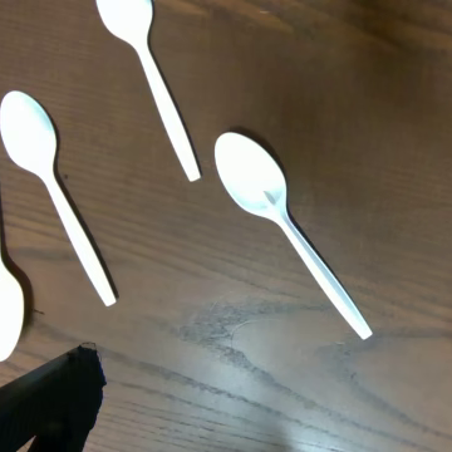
left or right from the gripper to the white plastic spoon at 133,30	left
the white plastic spoon at 133,30 forward offset from the gripper tips along the gripper's pointing direction	24.5 centimetres
